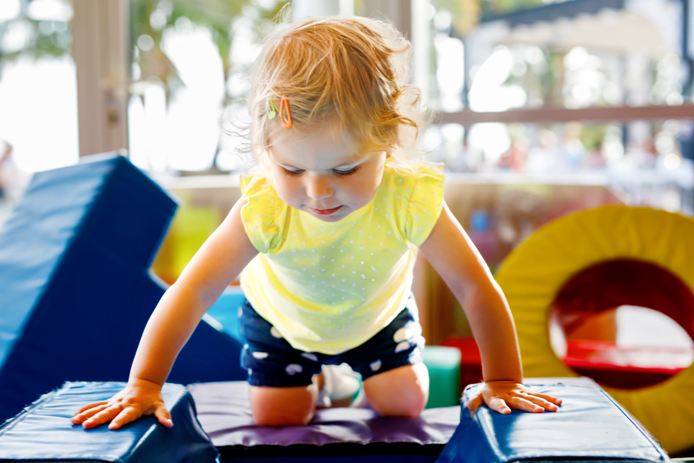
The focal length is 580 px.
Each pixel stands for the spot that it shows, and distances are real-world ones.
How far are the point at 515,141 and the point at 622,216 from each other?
0.79 metres

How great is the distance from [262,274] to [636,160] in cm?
188

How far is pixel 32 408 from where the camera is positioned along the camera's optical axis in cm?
75

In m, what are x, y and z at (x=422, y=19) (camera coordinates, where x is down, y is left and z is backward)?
(-0.75, -0.27, -2.05)

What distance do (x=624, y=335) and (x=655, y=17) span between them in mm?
1337

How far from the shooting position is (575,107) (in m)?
1.95

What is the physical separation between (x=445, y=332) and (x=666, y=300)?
732mm

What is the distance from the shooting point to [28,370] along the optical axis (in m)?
0.95

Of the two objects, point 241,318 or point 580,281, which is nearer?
point 241,318

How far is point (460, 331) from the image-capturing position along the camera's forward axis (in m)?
2.01

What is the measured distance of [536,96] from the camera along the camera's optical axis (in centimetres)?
202

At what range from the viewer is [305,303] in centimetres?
104

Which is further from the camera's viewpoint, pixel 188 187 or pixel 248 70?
pixel 188 187

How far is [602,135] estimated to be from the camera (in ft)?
7.13

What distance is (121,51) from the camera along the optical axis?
6.75ft

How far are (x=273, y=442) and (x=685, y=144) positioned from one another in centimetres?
222

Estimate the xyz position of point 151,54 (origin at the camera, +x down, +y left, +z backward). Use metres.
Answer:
(-0.67, 0.73, -2.17)

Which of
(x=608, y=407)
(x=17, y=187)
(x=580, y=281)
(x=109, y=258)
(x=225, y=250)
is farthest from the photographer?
(x=17, y=187)

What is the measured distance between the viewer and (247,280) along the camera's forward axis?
1.16 m

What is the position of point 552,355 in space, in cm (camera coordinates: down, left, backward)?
(28, -47, -132)

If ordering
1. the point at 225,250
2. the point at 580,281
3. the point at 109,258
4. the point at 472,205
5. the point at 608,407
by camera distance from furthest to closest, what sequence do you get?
the point at 472,205
the point at 580,281
the point at 109,258
the point at 225,250
the point at 608,407

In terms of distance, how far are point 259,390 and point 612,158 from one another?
1781mm
